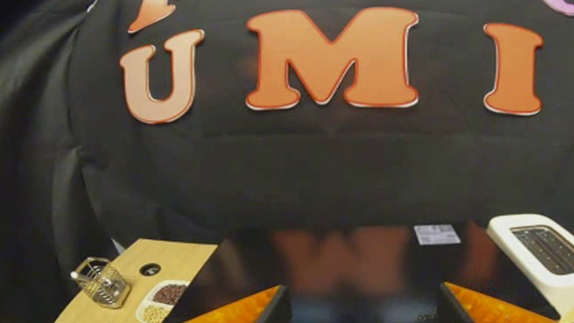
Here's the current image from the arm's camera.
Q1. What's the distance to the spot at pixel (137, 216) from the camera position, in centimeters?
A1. 94.0

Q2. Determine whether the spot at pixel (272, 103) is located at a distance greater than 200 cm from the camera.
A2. Nope

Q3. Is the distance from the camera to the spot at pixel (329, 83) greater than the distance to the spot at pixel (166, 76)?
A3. Nope

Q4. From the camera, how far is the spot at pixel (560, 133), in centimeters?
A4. 53.8

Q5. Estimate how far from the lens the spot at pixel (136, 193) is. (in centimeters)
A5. 91.5

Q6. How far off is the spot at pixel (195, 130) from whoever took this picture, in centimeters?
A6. 80.1

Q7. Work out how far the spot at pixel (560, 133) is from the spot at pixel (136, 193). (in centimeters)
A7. 136.0

